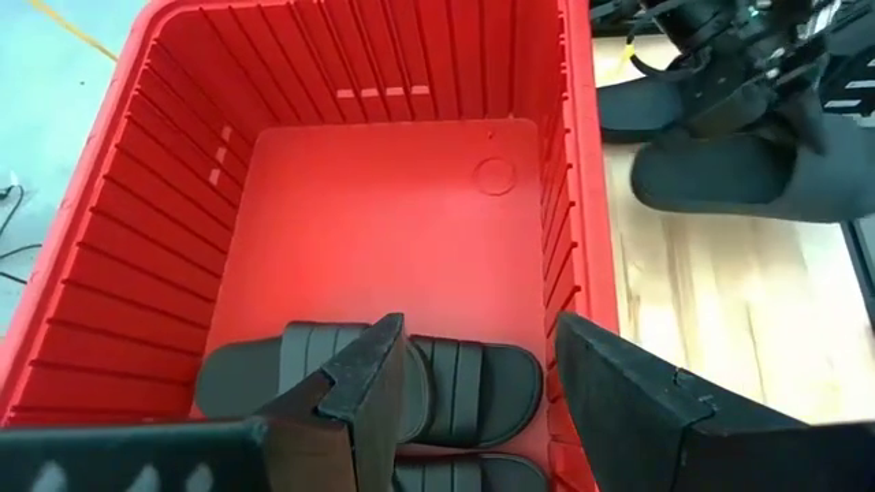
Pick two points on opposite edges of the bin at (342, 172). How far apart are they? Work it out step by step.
True size ≈ 43.1 cm
Edges: (69, 187), (610, 250)
Size in the image = √((610 − 69)² + (250 − 187)²) = 545 px
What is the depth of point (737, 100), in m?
0.33
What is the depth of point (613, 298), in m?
0.29
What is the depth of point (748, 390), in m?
0.43
